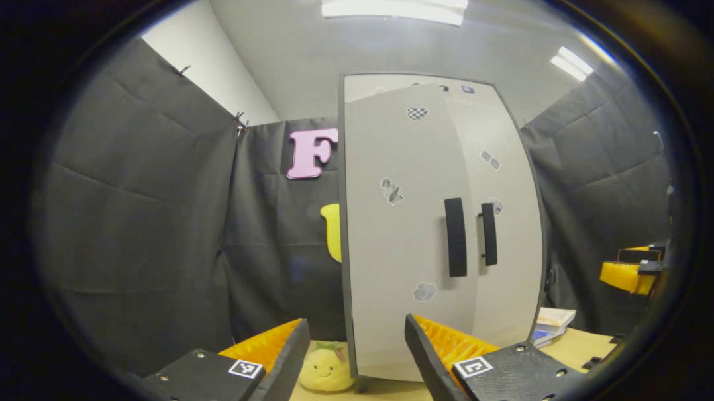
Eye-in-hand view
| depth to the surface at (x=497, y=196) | 459 millimetres |
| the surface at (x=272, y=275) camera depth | 965 millimetres |
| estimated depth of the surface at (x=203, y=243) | 820 millimetres |
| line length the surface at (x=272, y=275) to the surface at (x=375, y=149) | 883 millimetres |
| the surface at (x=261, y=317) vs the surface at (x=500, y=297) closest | the surface at (x=500, y=297) |
